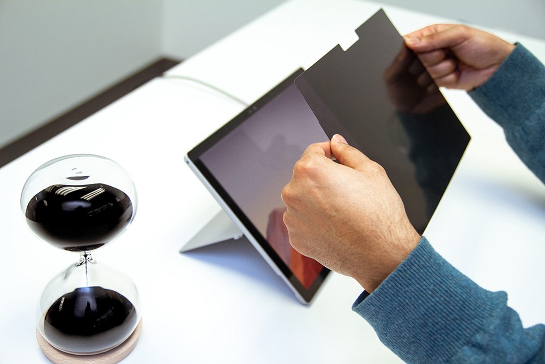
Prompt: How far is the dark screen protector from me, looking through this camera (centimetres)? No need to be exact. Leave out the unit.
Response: 84

